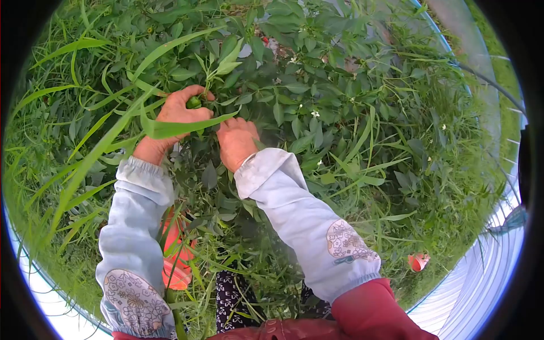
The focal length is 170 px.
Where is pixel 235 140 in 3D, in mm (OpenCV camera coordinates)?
(-54, -48, 292)

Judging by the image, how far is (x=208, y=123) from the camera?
147 millimetres

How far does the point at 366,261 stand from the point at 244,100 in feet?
1.091

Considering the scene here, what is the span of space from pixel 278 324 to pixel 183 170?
1.220 feet

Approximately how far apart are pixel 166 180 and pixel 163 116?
0.321 ft

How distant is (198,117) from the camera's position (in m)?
0.241

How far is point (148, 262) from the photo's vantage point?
153mm

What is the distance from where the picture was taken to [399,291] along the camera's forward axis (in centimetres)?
150.7

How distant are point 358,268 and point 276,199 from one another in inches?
6.11

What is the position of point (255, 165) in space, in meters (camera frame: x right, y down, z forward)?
(-0.018, -0.005, 0.267)

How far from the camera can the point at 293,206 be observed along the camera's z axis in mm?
253

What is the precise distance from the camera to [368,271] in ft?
0.563

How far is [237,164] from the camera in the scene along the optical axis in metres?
0.291

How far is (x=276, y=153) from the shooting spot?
28.9 cm

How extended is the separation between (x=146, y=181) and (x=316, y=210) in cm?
24.0

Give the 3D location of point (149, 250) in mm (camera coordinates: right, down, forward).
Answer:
(-147, 102, 163)

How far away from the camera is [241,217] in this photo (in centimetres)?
48.8
